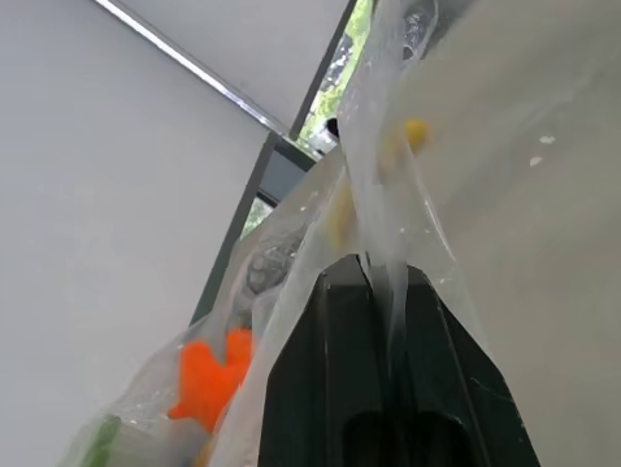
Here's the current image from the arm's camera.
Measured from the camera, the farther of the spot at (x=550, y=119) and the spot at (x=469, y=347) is the spot at (x=550, y=119).
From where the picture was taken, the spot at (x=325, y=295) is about 7.8 centimetres away.
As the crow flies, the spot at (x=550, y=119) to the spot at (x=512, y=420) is 22.7 centimetres.
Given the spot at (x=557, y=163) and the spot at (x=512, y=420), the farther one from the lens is the spot at (x=557, y=163).
